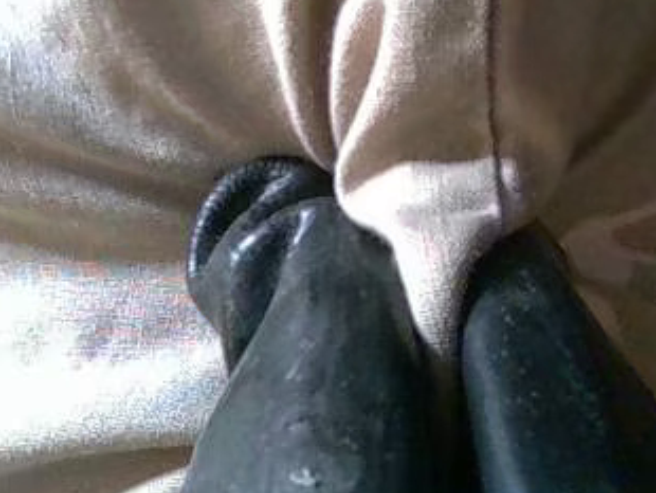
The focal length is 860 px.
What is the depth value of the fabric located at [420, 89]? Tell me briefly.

The camera is 0.069 metres from the fabric located at [420, 89].

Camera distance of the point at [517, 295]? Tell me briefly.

Somewhere near 0.065 metres.

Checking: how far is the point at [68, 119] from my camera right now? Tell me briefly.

Depth: 0.093 metres.

